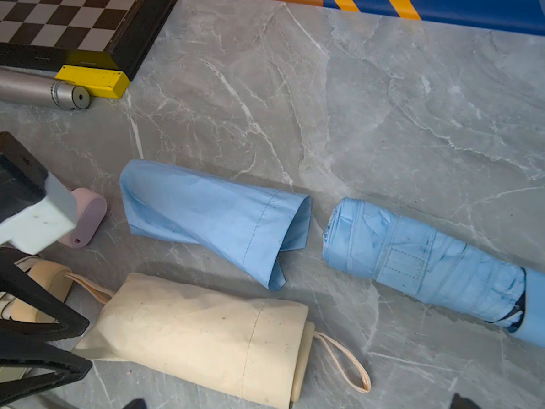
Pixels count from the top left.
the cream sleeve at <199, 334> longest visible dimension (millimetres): 163
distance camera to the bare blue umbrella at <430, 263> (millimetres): 230
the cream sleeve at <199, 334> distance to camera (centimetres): 23.2
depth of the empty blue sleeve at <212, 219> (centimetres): 26.2
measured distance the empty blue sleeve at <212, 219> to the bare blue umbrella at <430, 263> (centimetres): 17.9
